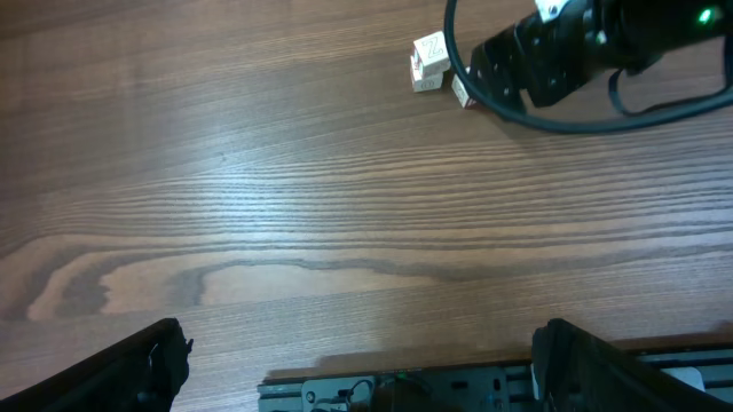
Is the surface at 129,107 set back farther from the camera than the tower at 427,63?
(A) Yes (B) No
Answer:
(A) Yes
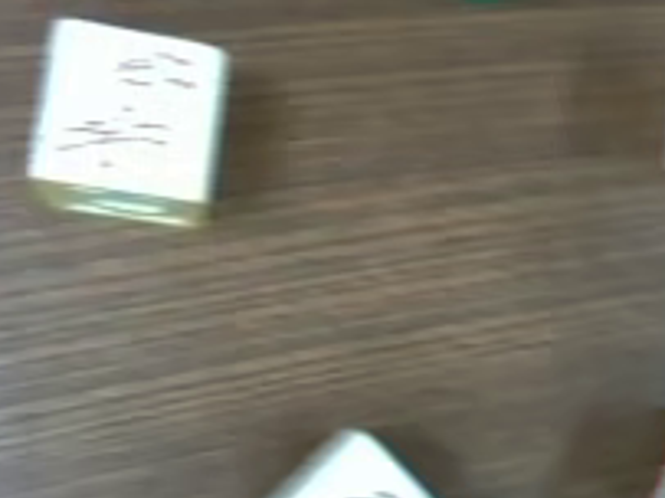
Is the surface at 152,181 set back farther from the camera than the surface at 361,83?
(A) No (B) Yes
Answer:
(A) No
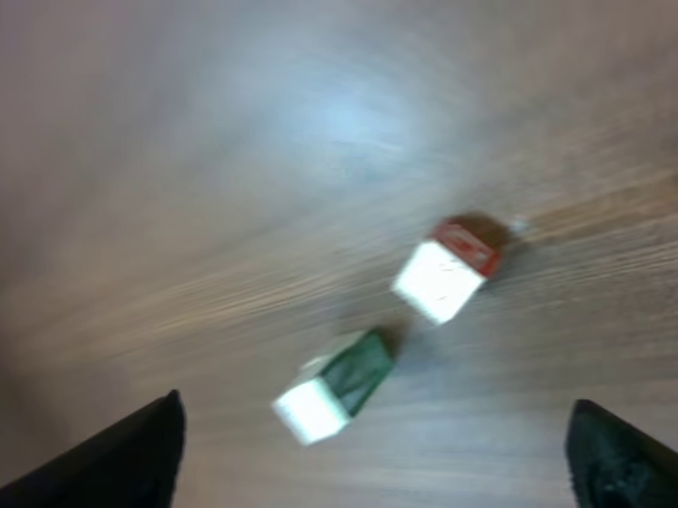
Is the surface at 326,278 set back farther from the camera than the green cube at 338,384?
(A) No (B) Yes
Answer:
(B) Yes
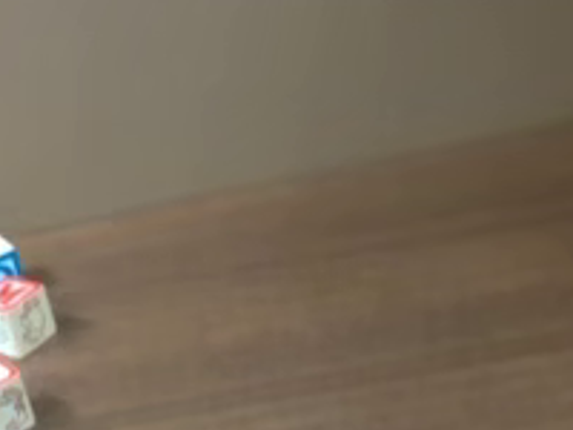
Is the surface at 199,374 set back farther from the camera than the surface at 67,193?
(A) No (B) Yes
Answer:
(A) No
